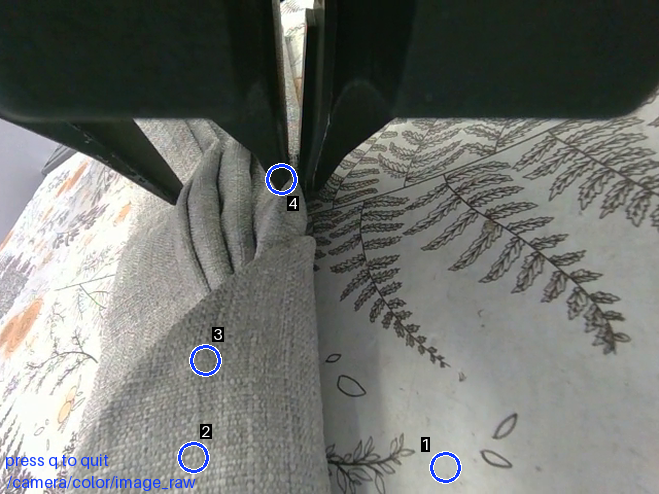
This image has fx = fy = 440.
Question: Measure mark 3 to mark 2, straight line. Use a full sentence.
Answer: The vector from mark 3 to mark 2 has a length of 2.1 centimetres.

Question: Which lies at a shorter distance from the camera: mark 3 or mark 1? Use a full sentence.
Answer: When mark 3 and mark 1 are compared by distance to the camera, the closer is mark 1.

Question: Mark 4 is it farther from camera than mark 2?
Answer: Yes.

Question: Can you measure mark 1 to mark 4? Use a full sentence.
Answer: The distance of mark 1 from mark 4 is about 8.3 centimetres.

